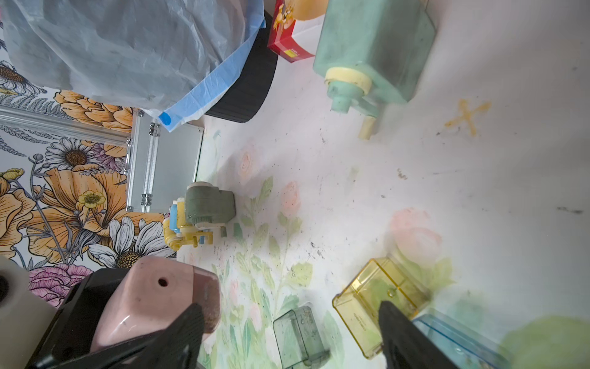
Query: Which lies at the greater depth: the spot at (161, 29) or the spot at (394, 103)?
A) the spot at (394, 103)
B) the spot at (161, 29)
Result: B
Query: How far into the scene is the shavings at (316, 247), counting from the camera?
A) 0.249 m
B) 0.042 m
C) 0.138 m
D) 0.076 m
Result: A
Query: Find the real distance, not the image one, between the spot at (394, 103) and the shavings at (316, 247).
A) 0.078 m
B) 0.163 m
Result: B
Query: I'd like the distance from the camera to the spot at (532, 250).
A) 0.266 m
B) 0.121 m
Result: B
Query: Of the spot at (408, 172) and the spot at (352, 136), which has the smaller depth?
A) the spot at (408, 172)
B) the spot at (352, 136)
Result: A
Query: Which is the far one, the spot at (355, 289) or the spot at (234, 192)?
A) the spot at (234, 192)
B) the spot at (355, 289)
Result: A
Query: How long would a straight line from the spot at (161, 29) to the spot at (408, 172) be?
A) 0.294 m
B) 0.142 m
C) 0.069 m
D) 0.606 m
Result: A
